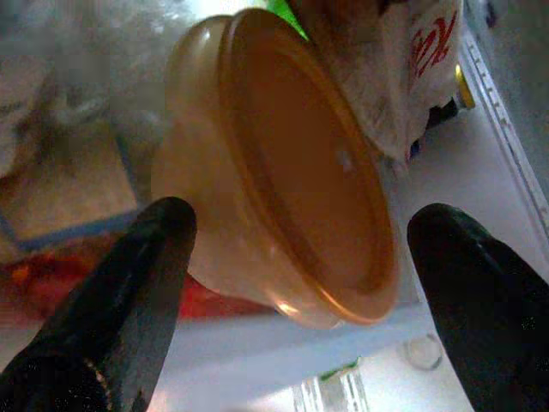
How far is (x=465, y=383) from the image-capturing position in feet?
0.25

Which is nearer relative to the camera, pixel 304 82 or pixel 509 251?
pixel 509 251

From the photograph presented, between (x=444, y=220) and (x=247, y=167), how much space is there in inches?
2.04

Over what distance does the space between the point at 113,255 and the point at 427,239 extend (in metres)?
0.08

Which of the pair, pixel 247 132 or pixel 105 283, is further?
pixel 247 132

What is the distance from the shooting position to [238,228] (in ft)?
0.32

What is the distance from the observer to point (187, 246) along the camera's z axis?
90mm

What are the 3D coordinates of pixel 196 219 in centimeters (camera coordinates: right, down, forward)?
(-2.2, 0.4, 9.5)

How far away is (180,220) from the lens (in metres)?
0.09

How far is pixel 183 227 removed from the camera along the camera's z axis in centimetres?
8.7

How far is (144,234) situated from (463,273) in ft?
0.23

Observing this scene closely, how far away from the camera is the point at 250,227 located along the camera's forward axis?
9.5 centimetres

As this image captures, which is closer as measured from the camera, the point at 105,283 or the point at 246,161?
the point at 105,283

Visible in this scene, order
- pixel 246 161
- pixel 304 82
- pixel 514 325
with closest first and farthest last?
1. pixel 514 325
2. pixel 246 161
3. pixel 304 82

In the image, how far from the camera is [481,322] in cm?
7.0

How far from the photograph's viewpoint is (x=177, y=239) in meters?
0.08

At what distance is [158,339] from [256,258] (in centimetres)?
3.5

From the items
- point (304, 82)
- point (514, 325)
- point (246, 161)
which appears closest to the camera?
point (514, 325)

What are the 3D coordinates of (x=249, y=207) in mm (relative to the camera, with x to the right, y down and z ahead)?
(-8, 1, 94)

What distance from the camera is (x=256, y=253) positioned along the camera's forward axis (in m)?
0.10

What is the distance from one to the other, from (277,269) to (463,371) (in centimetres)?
5.1

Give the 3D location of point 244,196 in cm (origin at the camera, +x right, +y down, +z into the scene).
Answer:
(-0.9, -0.2, 9.4)
